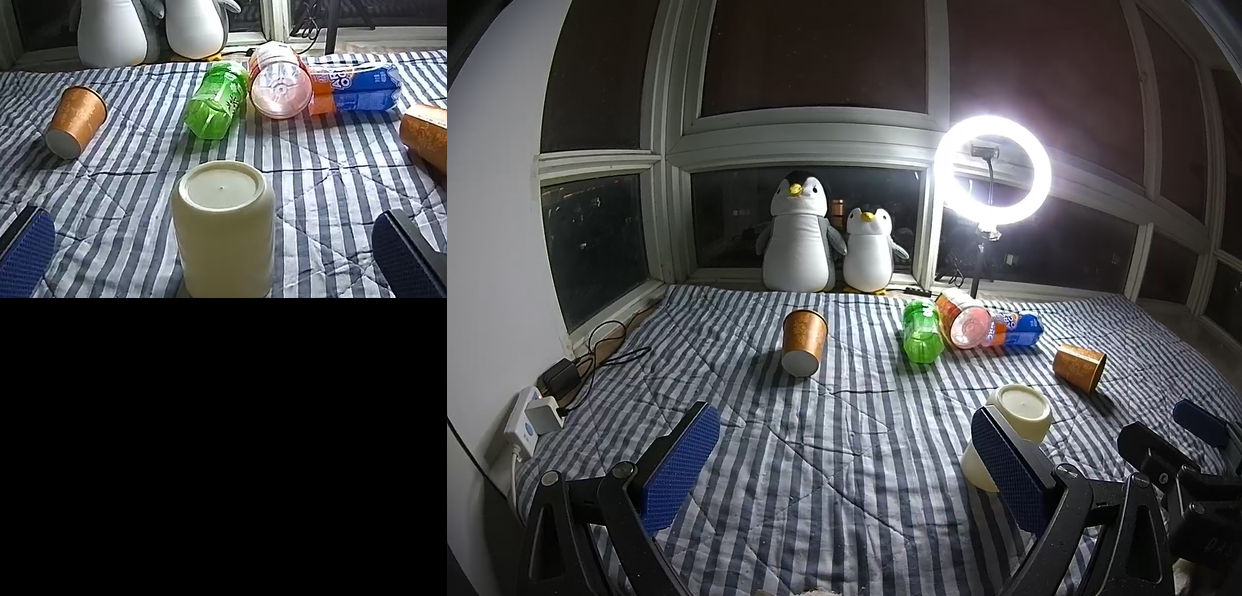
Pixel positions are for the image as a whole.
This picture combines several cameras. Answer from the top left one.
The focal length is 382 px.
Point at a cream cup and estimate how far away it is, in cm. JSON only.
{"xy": [224, 237], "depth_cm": 23.7}
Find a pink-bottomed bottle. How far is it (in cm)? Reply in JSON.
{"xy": [280, 89], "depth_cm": 50.6}
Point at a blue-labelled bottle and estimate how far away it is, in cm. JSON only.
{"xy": [358, 89], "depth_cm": 48.0}
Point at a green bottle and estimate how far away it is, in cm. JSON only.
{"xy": [218, 99], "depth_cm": 47.4}
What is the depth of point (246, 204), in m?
0.239
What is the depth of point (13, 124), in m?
0.596
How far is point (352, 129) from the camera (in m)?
0.475
